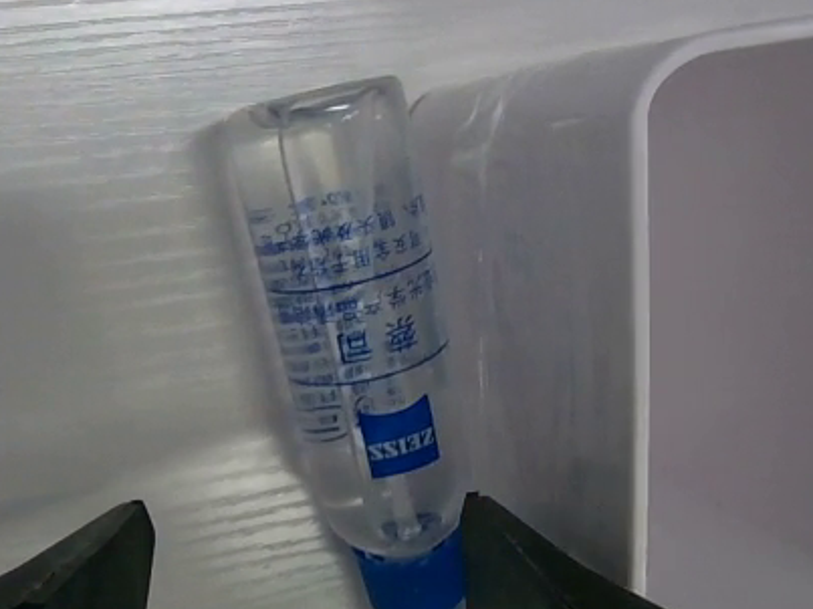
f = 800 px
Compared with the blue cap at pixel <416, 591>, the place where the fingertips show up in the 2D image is higher.
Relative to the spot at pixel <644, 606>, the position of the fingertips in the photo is higher.
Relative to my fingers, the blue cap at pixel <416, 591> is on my right.
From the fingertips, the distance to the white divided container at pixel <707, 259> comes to 12.2 centimeters.
